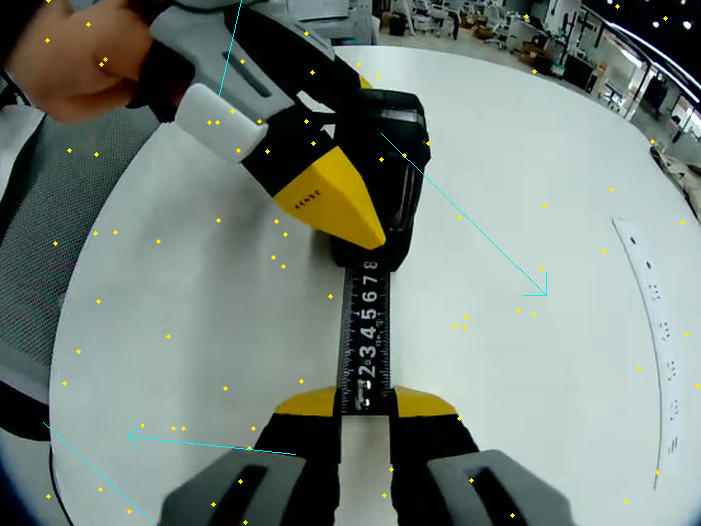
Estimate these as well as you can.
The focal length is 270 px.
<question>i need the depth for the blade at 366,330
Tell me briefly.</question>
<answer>126 millimeters.</answer>
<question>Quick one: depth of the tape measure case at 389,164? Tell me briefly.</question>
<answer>About 107 millimeters.</answer>
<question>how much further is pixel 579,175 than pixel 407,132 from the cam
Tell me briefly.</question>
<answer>Around 106 millimeters deeper.</answer>
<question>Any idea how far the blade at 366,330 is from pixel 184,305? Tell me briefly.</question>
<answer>Roughly 120 millimeters.</answer>
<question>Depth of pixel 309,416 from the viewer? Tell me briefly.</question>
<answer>81 millimeters from the camera.</answer>
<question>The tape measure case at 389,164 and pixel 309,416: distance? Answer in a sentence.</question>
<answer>I get 102 millimeters.</answer>
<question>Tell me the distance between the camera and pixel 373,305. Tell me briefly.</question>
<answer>Estimated at 133 millimeters.</answer>
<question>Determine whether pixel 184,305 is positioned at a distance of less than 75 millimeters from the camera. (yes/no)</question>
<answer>No.</answer>
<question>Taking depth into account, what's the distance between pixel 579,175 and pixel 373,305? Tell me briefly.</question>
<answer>roughly 287 millimeters</answer>
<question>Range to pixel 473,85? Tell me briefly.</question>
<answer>Maybe 310 millimeters.</answer>
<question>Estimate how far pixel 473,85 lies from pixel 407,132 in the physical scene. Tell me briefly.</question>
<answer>roughly 335 millimeters</answer>
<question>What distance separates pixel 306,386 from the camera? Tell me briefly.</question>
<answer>Around 128 millimeters.</answer>
